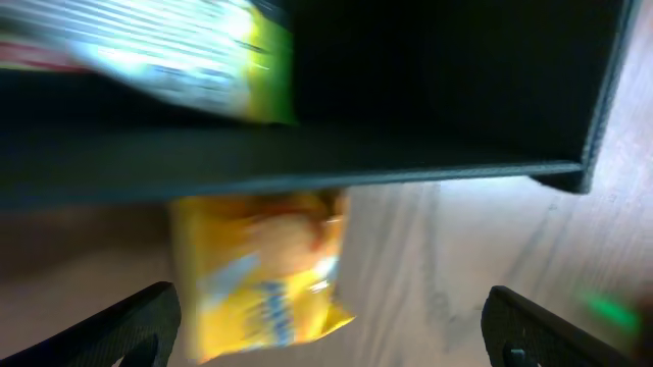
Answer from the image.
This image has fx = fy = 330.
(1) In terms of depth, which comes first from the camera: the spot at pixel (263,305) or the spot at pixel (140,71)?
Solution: The spot at pixel (140,71), it seems.
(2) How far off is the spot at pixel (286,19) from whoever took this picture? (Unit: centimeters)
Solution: Approximately 10.3 centimeters.
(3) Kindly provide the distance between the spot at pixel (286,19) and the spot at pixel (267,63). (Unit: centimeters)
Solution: That's roughly 2.5 centimeters.
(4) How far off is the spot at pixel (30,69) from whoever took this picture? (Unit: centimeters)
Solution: It's 9.2 centimeters away.
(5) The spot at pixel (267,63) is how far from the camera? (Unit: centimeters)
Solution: Approximately 8.8 centimeters.
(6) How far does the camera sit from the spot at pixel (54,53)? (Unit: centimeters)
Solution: That's 8.7 centimeters.
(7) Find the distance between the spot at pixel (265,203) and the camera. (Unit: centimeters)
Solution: 10.4 centimeters from the camera.
